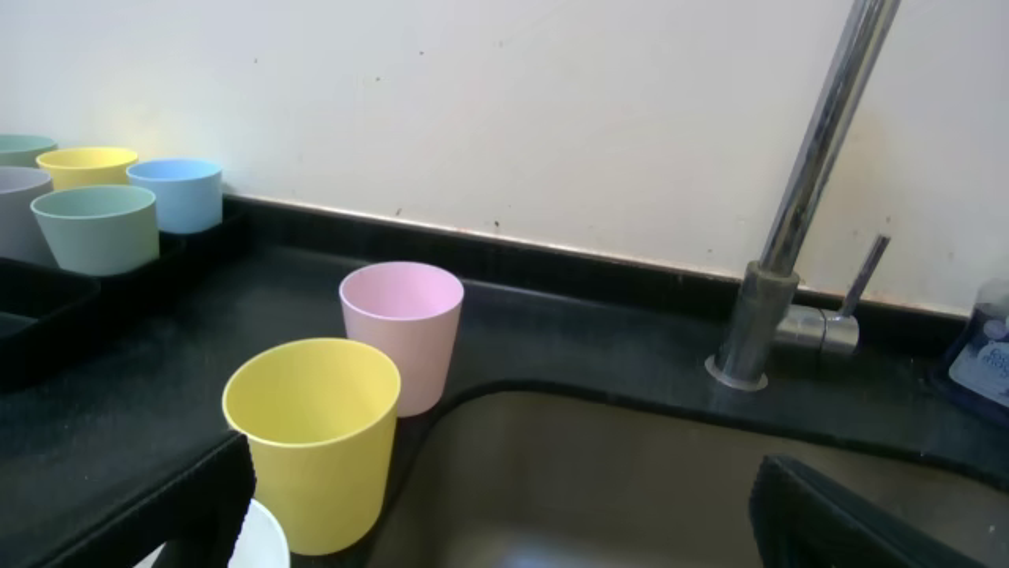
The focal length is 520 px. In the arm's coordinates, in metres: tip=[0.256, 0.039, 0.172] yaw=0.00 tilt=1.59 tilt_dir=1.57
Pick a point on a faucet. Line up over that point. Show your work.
Faucet: at (804, 205)
Going straight down, the gripper lands: below the picture
Error right in the picture ~ 0.205 m
Error up in the picture ~ 0.272 m
Picture right, in the arm's axes = (cos(yaw), sin(yaw)) = (cos(0.00), sin(0.00)) = (1.000, 0.000)
Picture up, in the arm's axes = (-sin(yaw), cos(yaw)) = (0.000, 1.000)
Move = error right * picture right + error up * picture up = 0.205 * (1.000, 0.000) + 0.272 * (0.000, 1.000) = (0.205, 0.272) m
New position = tip + move = (0.256, 0.039) + (0.205, 0.272) = (0.461, 0.311) m
Distance to move = sqrt(0.205**2 + 0.272**2) = 0.341 m
Lined up before moving (within 0.02 m)? 0.341 >= 0.02, so no
